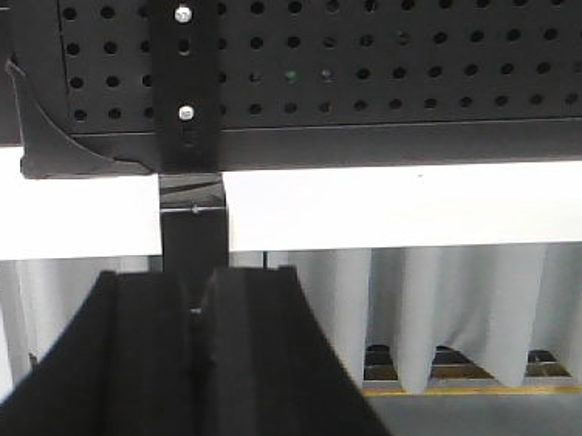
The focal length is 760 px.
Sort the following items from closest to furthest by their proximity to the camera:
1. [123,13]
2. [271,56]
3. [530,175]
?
[123,13] → [271,56] → [530,175]

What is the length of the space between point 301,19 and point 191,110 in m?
0.063

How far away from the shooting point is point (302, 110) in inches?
13.70

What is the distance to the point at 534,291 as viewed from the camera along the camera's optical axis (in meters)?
1.323

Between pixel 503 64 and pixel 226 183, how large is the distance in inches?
5.30

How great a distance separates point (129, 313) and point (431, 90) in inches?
10.86

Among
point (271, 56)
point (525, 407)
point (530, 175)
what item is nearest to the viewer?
point (271, 56)

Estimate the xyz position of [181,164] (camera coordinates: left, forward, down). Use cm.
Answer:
(5.0, 35.0, -2.4)

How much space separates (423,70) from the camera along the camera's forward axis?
0.345 metres

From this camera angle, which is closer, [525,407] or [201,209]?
[201,209]

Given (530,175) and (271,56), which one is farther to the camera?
(530,175)

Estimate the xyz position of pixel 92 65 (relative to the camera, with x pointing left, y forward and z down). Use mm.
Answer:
(86, 322, -66)

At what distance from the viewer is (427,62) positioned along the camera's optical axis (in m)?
0.343

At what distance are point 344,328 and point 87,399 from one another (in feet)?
4.219

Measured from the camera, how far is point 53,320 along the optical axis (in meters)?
1.275

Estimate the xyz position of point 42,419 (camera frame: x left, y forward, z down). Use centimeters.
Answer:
(2.4, 7.4, 1.9)

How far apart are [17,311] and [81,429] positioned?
2.337ft

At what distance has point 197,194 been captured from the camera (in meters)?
0.340

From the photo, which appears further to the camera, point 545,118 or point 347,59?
point 545,118

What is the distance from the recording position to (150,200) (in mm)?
347

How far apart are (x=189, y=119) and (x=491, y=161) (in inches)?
5.77

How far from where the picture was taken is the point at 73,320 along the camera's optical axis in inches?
3.74

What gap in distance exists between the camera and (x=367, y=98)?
34.9 cm
